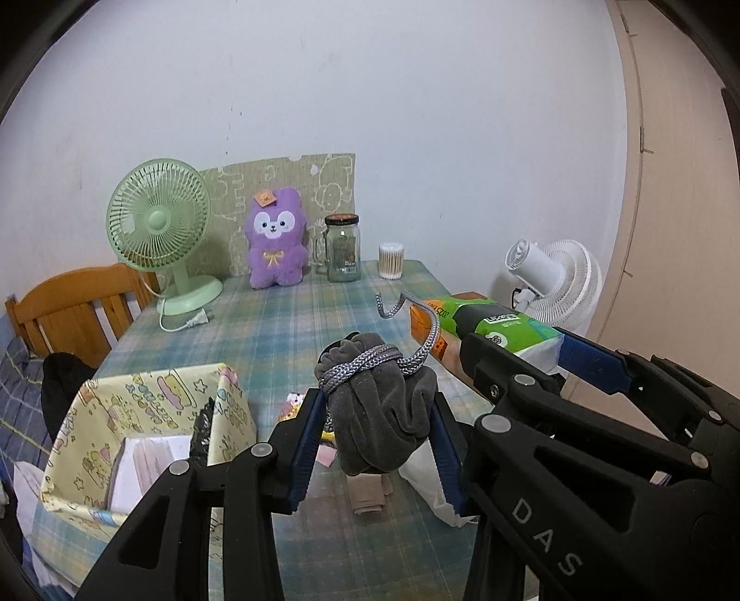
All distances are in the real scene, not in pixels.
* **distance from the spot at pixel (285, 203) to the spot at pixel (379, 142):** 26.3 cm
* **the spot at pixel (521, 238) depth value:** 78.7 cm
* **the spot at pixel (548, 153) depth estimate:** 64.8 cm
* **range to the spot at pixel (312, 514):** 20.7 cm
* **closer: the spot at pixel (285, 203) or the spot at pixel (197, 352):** the spot at pixel (197, 352)
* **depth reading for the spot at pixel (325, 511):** 21.1 cm
